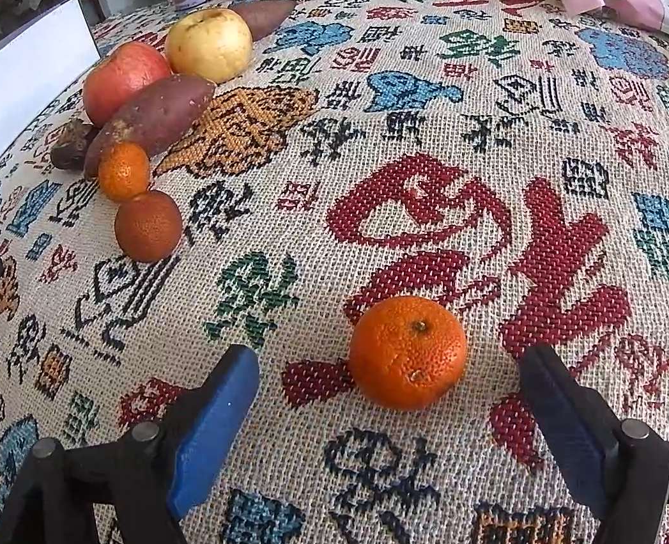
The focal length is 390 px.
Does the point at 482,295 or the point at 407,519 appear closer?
the point at 407,519

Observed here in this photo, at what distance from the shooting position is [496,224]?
14.5cm

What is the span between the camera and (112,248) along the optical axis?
0.176 metres

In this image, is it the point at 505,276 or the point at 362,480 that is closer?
the point at 362,480

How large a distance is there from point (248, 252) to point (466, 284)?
0.283 feet

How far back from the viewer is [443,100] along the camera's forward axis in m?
0.200

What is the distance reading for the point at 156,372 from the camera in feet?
0.442

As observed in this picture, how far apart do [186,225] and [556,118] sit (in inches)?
7.80

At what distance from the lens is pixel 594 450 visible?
0.060 meters

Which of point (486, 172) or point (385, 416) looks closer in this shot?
point (385, 416)

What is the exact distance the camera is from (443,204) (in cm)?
15.7

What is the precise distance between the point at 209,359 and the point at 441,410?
0.080 m

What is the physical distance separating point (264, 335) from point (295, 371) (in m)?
0.018

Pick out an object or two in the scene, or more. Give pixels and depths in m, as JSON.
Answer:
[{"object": "dark shrivelled fruit", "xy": [71, 147], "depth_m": 0.216}, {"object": "yellow apple", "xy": [209, 45], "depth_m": 0.227}, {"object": "patterned tablecloth", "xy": [445, 112], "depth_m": 0.174}, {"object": "sweet potato", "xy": [158, 118], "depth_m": 0.194}, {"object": "red apple", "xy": [126, 80], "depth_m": 0.203}]

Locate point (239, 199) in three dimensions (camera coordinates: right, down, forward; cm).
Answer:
(-4.5, -3.3, 18.0)

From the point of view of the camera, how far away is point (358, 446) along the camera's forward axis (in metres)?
0.109

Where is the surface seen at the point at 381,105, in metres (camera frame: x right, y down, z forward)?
(0.025, -0.093, 0.206)

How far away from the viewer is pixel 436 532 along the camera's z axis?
0.090m
